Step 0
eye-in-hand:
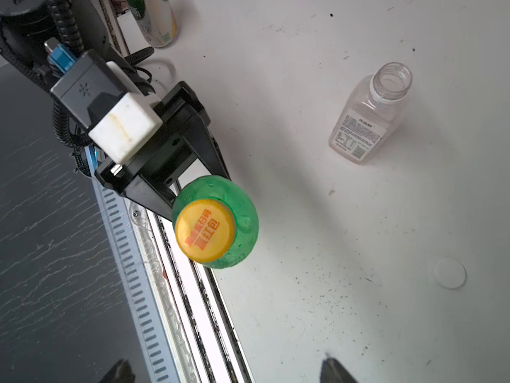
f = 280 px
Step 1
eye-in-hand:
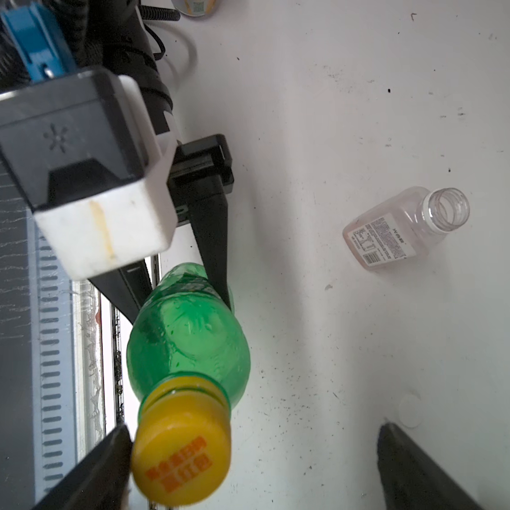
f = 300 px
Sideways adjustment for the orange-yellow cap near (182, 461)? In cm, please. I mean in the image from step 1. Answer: It comes to 2 cm to the left.
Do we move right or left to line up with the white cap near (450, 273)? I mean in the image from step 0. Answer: Hmm, right.
